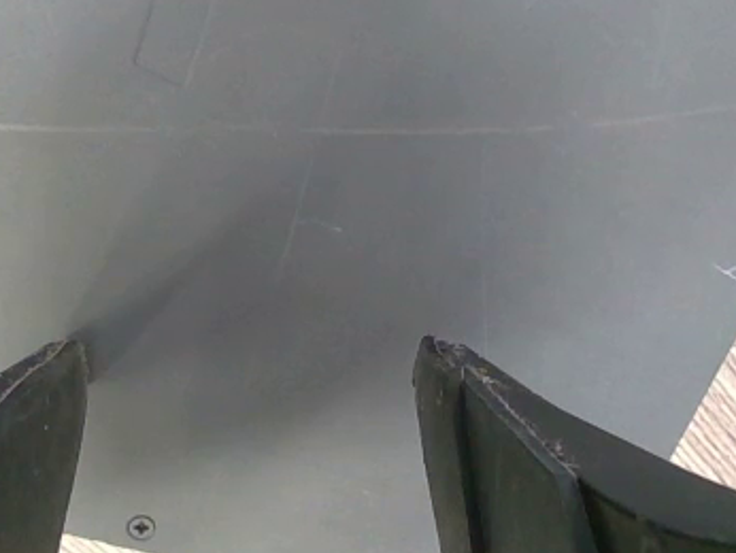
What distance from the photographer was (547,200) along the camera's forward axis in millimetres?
157

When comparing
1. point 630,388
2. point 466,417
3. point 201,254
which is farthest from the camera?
point 630,388

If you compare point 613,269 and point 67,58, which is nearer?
point 67,58

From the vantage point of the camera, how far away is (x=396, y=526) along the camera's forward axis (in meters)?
0.175

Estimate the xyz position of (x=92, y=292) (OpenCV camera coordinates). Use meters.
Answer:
(-0.049, 0.003, 0.145)

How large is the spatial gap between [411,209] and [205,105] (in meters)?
0.041

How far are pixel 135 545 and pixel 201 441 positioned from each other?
27 mm

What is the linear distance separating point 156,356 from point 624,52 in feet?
0.327

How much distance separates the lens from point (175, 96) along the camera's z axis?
0.137 meters

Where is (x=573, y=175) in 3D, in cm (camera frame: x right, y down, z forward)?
(3.7, -1.8, 15.6)

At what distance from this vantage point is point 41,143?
134mm

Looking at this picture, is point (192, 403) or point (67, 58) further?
point (192, 403)

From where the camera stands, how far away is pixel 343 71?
0.463ft

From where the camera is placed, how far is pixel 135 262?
14.5 cm

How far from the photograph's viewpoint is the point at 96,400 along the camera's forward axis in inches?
5.99

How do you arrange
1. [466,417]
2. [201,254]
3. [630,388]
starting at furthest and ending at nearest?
[630,388] > [201,254] > [466,417]

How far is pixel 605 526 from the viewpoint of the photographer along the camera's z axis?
0.255 feet

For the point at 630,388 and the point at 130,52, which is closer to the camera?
the point at 130,52

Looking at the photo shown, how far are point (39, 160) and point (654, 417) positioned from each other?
13.0 centimetres

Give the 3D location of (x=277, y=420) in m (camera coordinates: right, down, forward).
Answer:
(-0.018, 0.028, 0.161)

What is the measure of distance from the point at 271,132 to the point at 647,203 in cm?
7.2

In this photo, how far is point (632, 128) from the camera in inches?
6.13

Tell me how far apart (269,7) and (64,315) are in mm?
65
